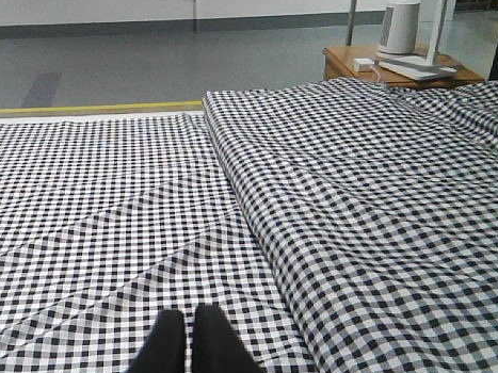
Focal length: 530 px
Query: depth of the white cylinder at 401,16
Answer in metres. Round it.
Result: Roughly 1.88 metres.
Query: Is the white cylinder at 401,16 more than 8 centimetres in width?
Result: Yes.
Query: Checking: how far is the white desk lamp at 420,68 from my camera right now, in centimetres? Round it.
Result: Roughly 177 centimetres.
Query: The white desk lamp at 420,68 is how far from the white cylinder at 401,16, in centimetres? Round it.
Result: Roughly 24 centimetres.
